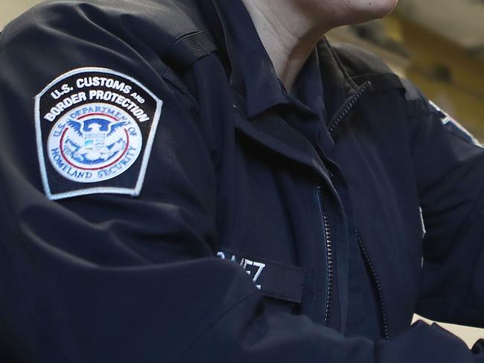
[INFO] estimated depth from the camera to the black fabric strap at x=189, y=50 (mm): 902
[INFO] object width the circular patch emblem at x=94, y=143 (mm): 74
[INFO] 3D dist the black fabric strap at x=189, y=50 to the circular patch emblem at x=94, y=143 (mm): 151
